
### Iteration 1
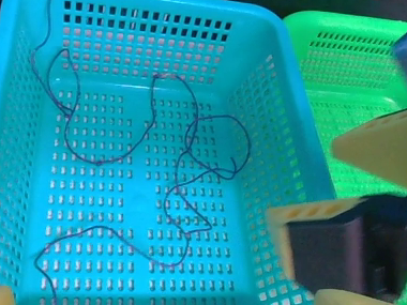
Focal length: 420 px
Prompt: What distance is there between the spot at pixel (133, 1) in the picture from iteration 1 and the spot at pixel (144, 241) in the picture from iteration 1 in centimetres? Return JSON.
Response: {"estimate_cm": 22.2}


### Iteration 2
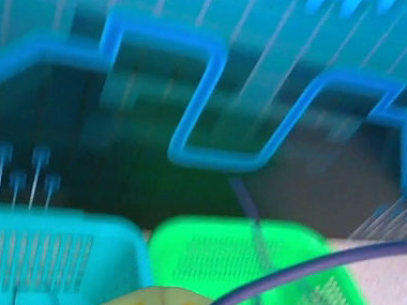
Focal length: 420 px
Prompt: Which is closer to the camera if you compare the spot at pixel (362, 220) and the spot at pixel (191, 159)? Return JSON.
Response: {"estimate": "spot at pixel (191, 159)"}

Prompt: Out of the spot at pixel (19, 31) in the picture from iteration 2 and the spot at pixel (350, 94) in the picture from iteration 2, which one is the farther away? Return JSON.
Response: {"estimate": "spot at pixel (350, 94) in the picture from iteration 2"}


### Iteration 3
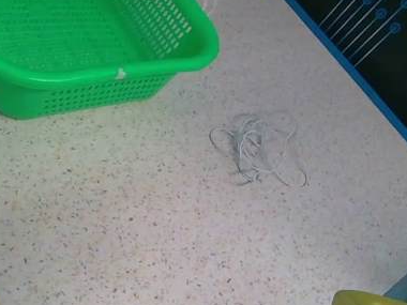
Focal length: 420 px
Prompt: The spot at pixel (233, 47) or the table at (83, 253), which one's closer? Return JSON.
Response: {"estimate": "table at (83, 253)"}

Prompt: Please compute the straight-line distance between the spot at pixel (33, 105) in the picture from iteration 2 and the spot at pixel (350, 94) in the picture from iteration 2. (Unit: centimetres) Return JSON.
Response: {"estimate_cm": 32.8}

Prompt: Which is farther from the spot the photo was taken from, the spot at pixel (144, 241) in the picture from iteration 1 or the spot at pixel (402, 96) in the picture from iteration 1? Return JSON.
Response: {"estimate": "spot at pixel (402, 96) in the picture from iteration 1"}

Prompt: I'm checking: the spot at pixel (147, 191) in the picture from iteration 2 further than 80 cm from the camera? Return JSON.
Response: {"estimate": false}

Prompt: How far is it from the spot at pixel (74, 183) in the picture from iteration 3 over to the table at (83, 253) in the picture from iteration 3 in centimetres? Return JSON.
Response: {"estimate_cm": 6.9}

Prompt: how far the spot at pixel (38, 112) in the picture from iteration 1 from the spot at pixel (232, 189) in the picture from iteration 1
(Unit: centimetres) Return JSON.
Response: {"estimate_cm": 20.5}

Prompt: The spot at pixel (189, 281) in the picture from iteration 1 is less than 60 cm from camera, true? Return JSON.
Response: {"estimate": true}

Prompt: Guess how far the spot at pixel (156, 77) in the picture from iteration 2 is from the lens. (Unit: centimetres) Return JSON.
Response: {"estimate_cm": 38.2}

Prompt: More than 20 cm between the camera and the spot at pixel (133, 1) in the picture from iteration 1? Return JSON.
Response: {"estimate": true}

